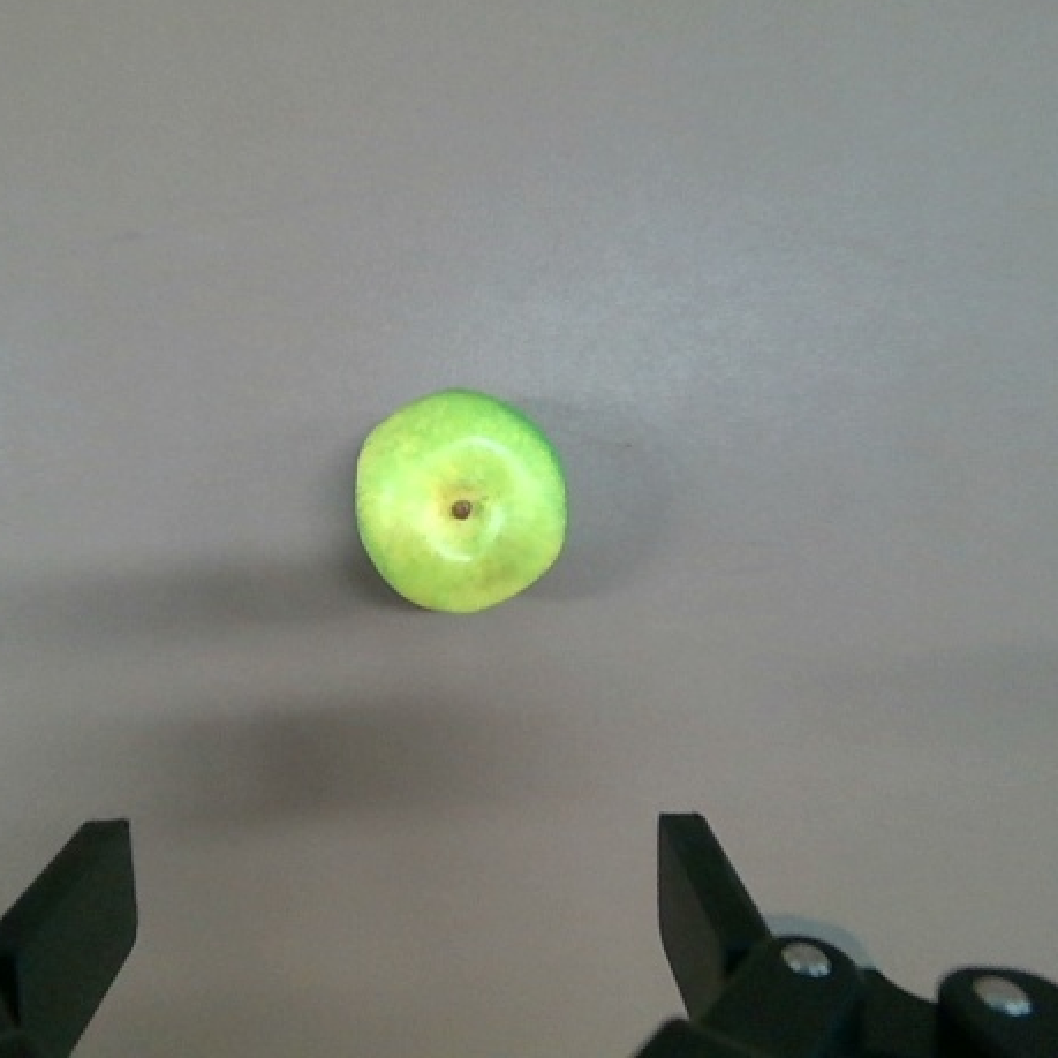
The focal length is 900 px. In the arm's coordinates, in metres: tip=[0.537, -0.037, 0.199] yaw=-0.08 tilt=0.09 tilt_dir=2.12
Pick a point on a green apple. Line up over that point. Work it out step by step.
Green apple: pixel (462, 492)
Where the gripper would land: (450, 631)
Offset right in the picture ≈ 0.008 m
Offset up in the picture ≈ 0.059 m
Picture right, in the arm's axes = (cos(yaw), sin(yaw)) = (cos(-0.08), sin(-0.08)) = (0.997, -0.080)
Picture up, in the arm's axes = (-sin(yaw), cos(yaw)) = (0.080, 0.997)
Move = offset right * picture right + offset up * picture up = 0.008 * (0.997, -0.080) + 0.059 * (0.080, 0.997) = (0.013, 0.058) m
New position = tip + move = (0.537, -0.037) + (0.013, 0.058) = (0.550, 0.021) m
Length of the move = sqrt(0.013^2 + 0.058^2) = 0.059 m
Lined up before moving (within 0.02 m)? 0.059 >= 0.02, so no
